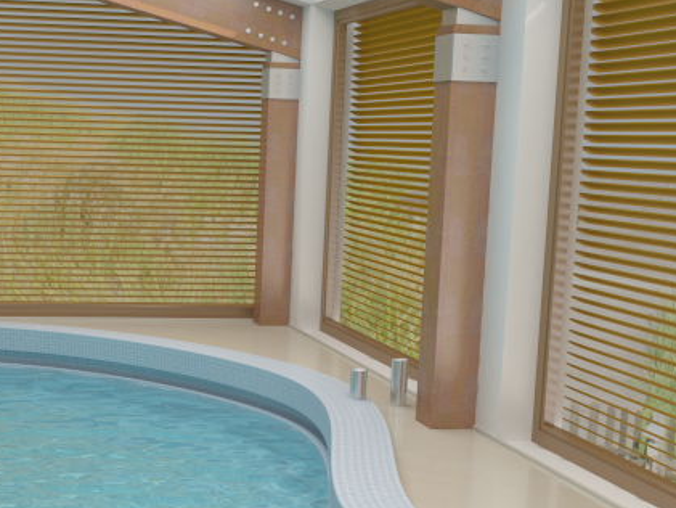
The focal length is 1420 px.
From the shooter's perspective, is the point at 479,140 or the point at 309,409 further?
the point at 309,409

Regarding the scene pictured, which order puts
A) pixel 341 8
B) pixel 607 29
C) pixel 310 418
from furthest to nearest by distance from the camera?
pixel 341 8
pixel 310 418
pixel 607 29

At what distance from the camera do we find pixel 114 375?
12.2 metres

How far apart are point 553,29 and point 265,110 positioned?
18.0 feet

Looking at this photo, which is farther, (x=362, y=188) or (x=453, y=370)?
(x=362, y=188)

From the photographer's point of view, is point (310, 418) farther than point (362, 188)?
No

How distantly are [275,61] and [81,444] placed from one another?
218 inches

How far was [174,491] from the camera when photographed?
8267 mm

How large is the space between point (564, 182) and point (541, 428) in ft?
4.91

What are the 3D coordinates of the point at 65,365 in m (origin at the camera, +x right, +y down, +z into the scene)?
(-2.42, 0.99, 12.46)

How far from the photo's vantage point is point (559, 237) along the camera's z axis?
8.78 metres

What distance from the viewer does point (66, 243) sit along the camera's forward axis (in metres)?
21.3

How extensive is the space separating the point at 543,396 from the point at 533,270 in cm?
77

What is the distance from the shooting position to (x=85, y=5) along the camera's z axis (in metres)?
14.1

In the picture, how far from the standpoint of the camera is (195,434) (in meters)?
9.90

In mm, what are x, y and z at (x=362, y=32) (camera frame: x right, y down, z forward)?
(208, -2071, 13774)

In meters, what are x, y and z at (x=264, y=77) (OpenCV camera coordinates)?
(-0.73, -1.70, 13.99)

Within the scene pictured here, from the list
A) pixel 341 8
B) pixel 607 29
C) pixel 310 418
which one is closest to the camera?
pixel 607 29

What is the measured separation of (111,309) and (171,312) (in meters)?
0.60

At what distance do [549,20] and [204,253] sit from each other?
12.0m

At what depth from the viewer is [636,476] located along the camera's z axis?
25.3 ft

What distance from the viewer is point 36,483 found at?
8.26 meters

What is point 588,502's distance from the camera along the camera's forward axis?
7.50m
